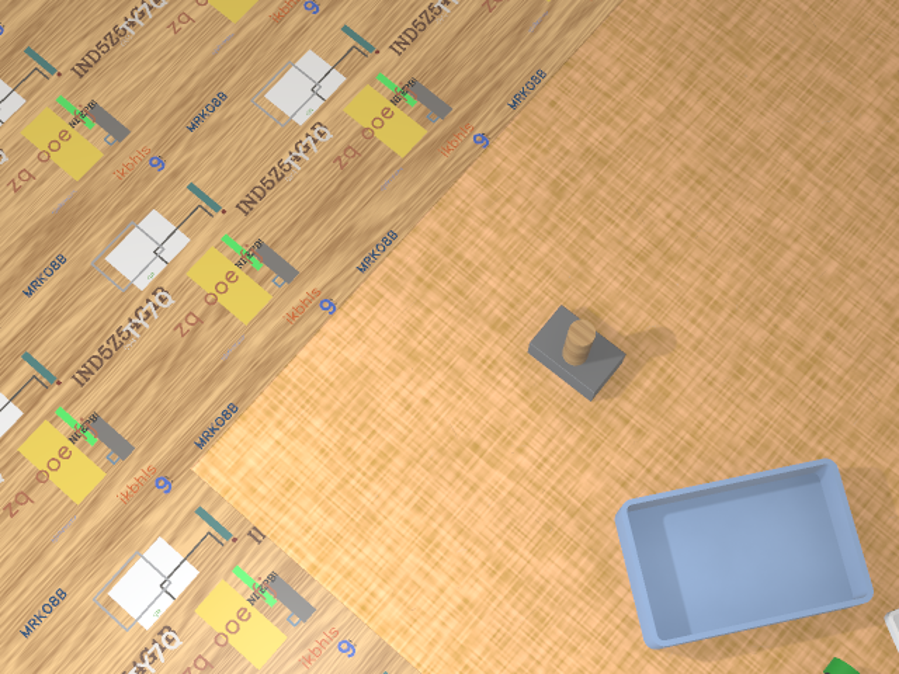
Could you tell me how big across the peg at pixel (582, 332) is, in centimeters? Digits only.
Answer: 2.1
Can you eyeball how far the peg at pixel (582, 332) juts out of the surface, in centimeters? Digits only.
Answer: 5.9
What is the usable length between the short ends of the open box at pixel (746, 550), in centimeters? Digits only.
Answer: 16.4
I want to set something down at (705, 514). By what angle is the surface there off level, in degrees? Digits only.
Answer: 0
